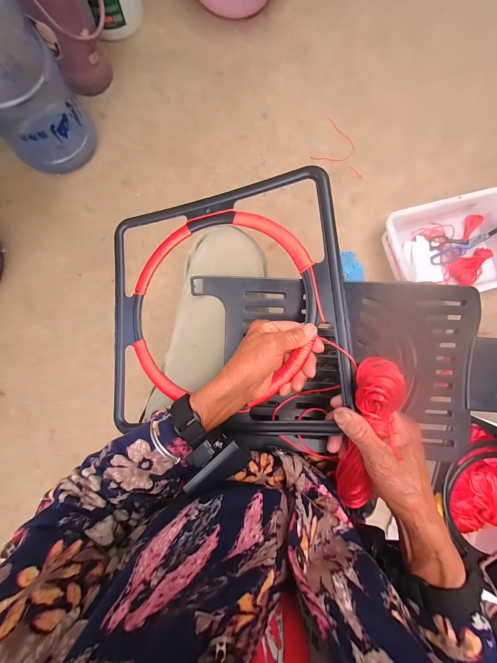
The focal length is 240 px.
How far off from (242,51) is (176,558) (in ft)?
4.510

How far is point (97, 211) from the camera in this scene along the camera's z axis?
2.538 feet

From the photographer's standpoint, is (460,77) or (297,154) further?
(460,77)

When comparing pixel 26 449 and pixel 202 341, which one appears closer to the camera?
pixel 202 341

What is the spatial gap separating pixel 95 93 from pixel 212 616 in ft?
4.067

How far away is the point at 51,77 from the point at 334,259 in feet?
2.796

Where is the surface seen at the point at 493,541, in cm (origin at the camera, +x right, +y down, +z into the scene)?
(63.2, 54.1, 62.8)

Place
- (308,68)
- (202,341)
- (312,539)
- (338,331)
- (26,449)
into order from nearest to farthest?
(312,539), (338,331), (202,341), (26,449), (308,68)

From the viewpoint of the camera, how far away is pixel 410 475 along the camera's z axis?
23.0 cm

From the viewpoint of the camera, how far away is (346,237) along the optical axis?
84.3 cm

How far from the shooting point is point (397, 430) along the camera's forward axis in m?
0.247

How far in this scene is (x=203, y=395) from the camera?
0.263 meters

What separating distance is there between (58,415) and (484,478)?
1196 millimetres

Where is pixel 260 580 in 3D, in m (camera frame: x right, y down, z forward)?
(0.008, 0.178, 0.174)

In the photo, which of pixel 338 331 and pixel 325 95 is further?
pixel 325 95

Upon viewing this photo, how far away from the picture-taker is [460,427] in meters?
0.331

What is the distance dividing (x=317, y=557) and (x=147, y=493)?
0.568ft

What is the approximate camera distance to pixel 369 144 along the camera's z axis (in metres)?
0.887

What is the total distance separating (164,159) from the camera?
0.812 metres

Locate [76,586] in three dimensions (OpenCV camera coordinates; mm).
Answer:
(-124, 184, 176)

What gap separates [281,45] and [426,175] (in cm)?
73.7

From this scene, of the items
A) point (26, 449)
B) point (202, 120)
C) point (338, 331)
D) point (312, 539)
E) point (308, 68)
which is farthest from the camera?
point (308, 68)

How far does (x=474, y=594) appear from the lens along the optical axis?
0.737 feet
